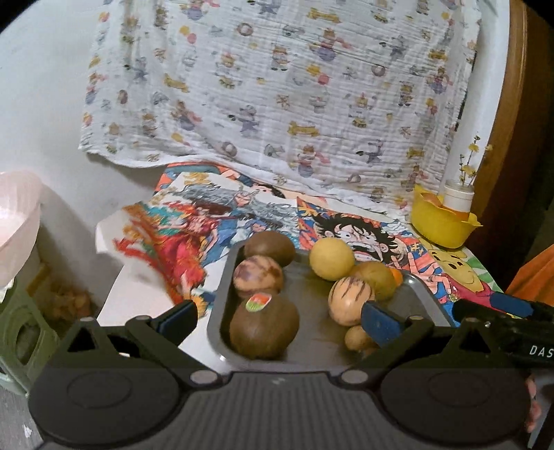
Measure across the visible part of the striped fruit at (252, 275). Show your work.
Physical size ≈ 5.1 cm
Endpoints: (232, 277), (283, 273)
Apparent size = √((283 - 232)² + (277 - 273)²) = 51 px
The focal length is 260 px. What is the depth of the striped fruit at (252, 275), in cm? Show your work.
Depth = focal length · physical size / apparent size = 260 · 5.1 / 51 = 26.0 cm
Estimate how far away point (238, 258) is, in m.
0.318
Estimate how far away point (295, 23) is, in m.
0.409
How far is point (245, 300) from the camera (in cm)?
21.5
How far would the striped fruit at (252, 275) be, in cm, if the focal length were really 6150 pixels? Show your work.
Depth = focal length · physical size / apparent size = 6150 · 5.1 / 51 = 615.0 cm
